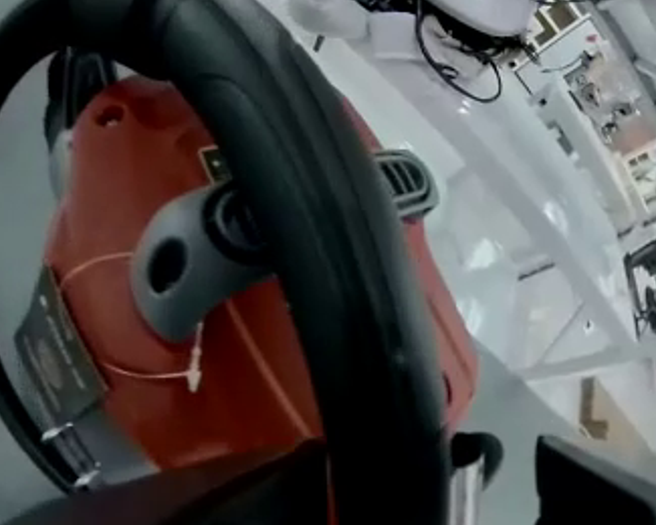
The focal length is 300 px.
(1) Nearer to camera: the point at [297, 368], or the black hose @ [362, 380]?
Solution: The black hose @ [362, 380]
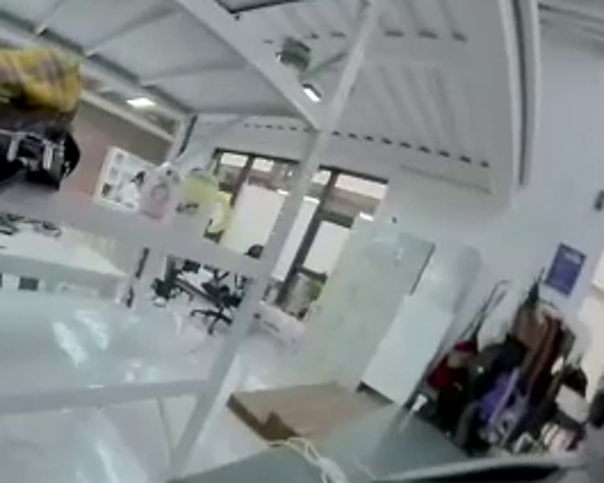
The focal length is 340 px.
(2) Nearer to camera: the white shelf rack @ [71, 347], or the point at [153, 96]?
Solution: The white shelf rack @ [71, 347]
